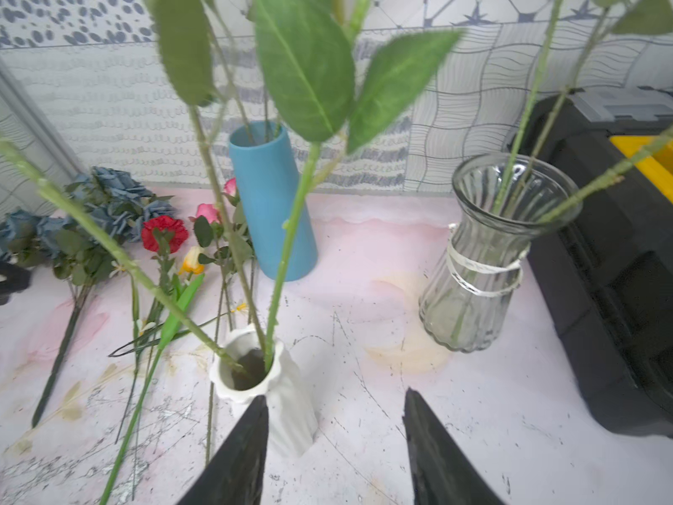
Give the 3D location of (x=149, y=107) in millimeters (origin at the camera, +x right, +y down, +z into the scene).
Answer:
(-381, -273, 562)

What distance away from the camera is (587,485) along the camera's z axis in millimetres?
283

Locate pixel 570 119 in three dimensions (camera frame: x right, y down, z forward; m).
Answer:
(0.311, -0.165, 0.378)

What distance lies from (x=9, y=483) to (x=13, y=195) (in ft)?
1.829

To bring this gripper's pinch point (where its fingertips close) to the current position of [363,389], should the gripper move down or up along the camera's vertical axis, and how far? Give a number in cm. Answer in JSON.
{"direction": "down", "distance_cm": 10.7}

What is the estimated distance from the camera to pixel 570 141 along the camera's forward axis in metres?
0.362

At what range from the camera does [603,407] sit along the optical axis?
29.9cm

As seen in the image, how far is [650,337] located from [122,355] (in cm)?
58.8

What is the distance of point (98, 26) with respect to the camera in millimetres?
470

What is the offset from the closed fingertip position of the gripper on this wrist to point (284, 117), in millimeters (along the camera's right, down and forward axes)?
(-20, -99, 15)

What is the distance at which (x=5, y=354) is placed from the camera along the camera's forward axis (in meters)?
0.406

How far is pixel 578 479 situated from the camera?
0.938ft

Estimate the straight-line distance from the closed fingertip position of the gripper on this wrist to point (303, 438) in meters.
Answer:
0.219

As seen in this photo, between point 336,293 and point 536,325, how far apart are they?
0.914 ft

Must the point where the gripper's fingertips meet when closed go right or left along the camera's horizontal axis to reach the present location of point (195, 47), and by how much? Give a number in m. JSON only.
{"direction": "left", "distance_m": 0.051}

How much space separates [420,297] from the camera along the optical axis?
1.279 ft

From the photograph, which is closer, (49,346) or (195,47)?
(195,47)

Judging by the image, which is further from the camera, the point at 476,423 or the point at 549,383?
the point at 549,383

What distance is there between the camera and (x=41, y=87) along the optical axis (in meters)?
0.561

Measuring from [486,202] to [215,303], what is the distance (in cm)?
39.6

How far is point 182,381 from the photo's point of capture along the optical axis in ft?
1.211

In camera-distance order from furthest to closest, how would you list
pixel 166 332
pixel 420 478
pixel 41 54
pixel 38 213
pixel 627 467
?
pixel 38 213 > pixel 41 54 > pixel 166 332 > pixel 627 467 > pixel 420 478

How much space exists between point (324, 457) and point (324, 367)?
0.300 feet

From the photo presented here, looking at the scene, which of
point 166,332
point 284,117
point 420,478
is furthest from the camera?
point 166,332

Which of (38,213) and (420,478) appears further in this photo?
(38,213)

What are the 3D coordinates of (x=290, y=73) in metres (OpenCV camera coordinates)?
(-0.016, -0.059, 0.098)

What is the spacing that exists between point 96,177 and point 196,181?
22.4cm
